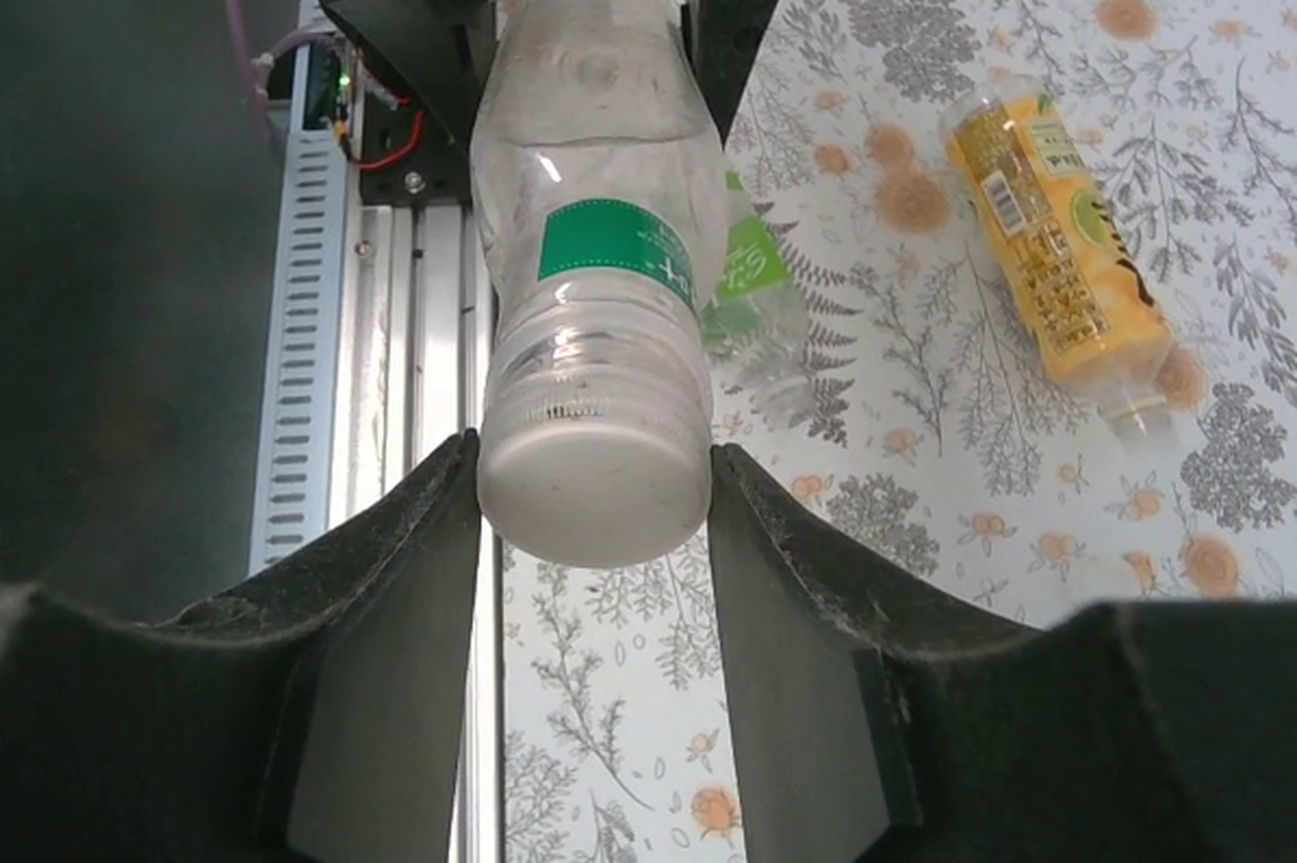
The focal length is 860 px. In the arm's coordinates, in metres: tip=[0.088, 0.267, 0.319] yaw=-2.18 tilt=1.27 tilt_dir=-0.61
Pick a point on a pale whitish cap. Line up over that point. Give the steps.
Pale whitish cap: at (586, 495)
Spot straight below the gripper: (597, 459)
Offset right in the image: about -0.001 m
Offset up in the image: about -0.008 m
Image right, in the arm's axes = (cos(yaw), sin(yaw)) = (cos(-2.18), sin(-2.18)) = (-0.572, -0.820)
Image up, in the arm's axes = (-sin(yaw), cos(yaw)) = (0.820, -0.572)
Move = offset right * image right + offset up * image up = -0.001 * (-0.572, -0.820) + (-0.008) * (0.820, -0.572) = (-0.006, 0.005) m
Goal = tip + move = (0.088, 0.267) + (-0.006, 0.005) = (0.082, 0.272) m
Length of the move = sqrt((-0.006)^2 + 0.005^2) = 0.008 m
Lined up to begin with (within 0.02 m)? 0.008 < 0.02, so yes
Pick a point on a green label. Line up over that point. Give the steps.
Green label: at (614, 248)
Spot straight below the gripper: (597, 459)
Offset right in the image: about 0.003 m
Offset up in the image: about 0.039 m
Image right, in the arm's axes = (cos(yaw), sin(yaw)) = (cos(-2.18), sin(-2.18)) = (-0.572, -0.820)
Image up, in the arm's axes = (-sin(yaw), cos(yaw)) = (0.820, -0.572)
Move = offset right * image right + offset up * image up = 0.003 * (-0.572, -0.820) + 0.039 * (0.820, -0.572) = (0.030, -0.025) m
Goal = tip + move = (0.088, 0.267) + (0.030, -0.025) = (0.118, 0.242) m
Length of the move = sqrt(0.030^2 + (-0.025)^2) = 0.039 m
Lined up to begin with (within 0.02 m)? 0.039 >= 0.02, so no
